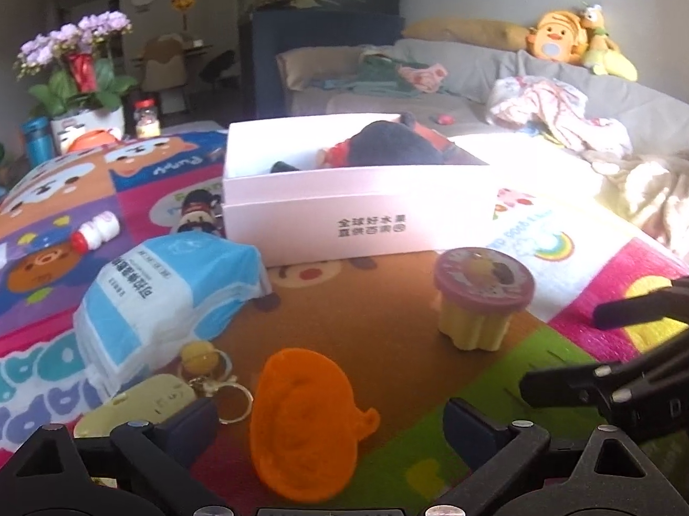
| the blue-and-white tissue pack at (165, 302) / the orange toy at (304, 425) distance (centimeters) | 9.1 |
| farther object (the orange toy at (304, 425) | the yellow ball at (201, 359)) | yellow ball |
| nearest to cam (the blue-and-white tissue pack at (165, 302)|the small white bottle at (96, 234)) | blue-and-white tissue pack |
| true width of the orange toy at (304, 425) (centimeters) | 4.3 |
